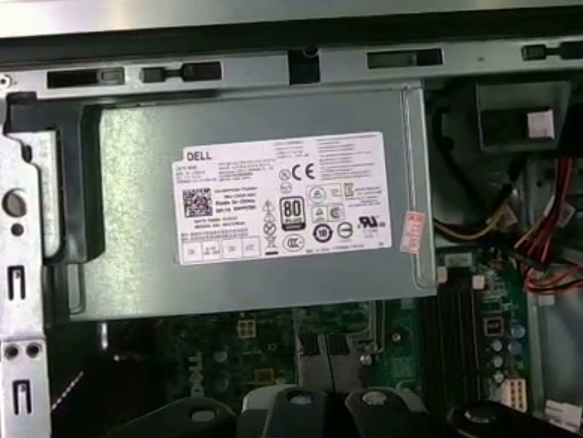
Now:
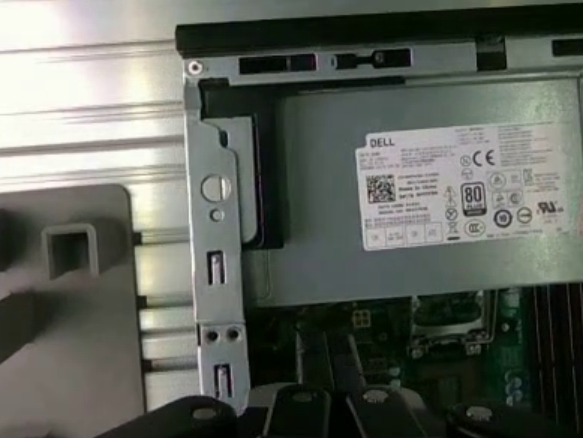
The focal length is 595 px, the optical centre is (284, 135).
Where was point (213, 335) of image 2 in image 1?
[13, 351]
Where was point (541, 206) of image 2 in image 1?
[362, 220]
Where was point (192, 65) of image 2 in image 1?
[0, 78]
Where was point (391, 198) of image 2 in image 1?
[208, 212]
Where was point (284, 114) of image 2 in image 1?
[100, 128]
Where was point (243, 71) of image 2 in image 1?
[51, 84]
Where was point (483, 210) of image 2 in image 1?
[302, 225]
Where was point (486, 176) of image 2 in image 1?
[305, 190]
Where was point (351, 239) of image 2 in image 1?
[167, 253]
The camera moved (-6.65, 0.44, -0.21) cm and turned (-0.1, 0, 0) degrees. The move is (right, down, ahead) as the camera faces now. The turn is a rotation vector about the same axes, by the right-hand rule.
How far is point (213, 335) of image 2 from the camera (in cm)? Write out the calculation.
Match in image 1: (13, 351)
Lens distortion: small
Without the rotation = (13, 351) rotated by (0.1, 0, 0) degrees = (13, 350)
Parallax in x = 13 - 213 = -200 px
Pixels from centre = 13 - 284 = -271 px
Depth = (focal length * move right - pixels from centre * move ahead) / parallax = (595 * (-6.65) - (-271) * (-0.21)) / (-200) = (-3956.75 - 56.91) / (-200) = -4013.66 / (-200) = 20.1 cm
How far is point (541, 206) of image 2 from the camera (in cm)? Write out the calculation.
Match in image 1: (362, 220)
Lens distortion: small
Without the rotation = (362, 220) rotated by (0.1, 0, 0) degrees = (362, 219)
Parallax in x = 362 - 541 = -179 px
Pixels from centre = 362 - 284 = 78 px
Depth = (focal length * move right - pixels from centre * move ahead) / parallax = (595 * (-6.65) - 78 * (-0.21)) / (-179) = (-3956.75 - (-16.38)) / (-179) = -3940.37 / (-179) = 22.0 cm
